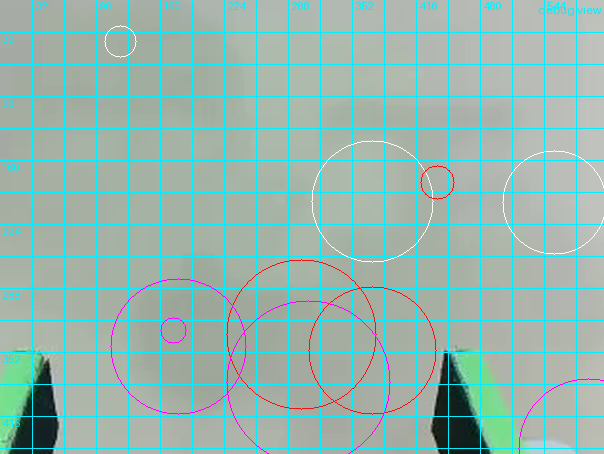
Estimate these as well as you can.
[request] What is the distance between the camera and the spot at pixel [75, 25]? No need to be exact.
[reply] 0.25 metres or so.
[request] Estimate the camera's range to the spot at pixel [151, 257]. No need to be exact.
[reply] Roughly 0.26 metres from the viewpoint.
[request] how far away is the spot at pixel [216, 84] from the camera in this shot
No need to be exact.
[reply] I'd say 0.27 metres.
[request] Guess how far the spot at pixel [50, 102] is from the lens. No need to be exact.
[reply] It's roughly 0.25 metres from the lens.
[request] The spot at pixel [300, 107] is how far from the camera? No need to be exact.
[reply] Roughly 0.28 metres from the viewpoint.
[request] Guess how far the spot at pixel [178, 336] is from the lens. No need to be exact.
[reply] Approximately 0.26 metres.
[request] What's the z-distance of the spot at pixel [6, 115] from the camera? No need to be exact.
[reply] Depth: 0.24 metres.
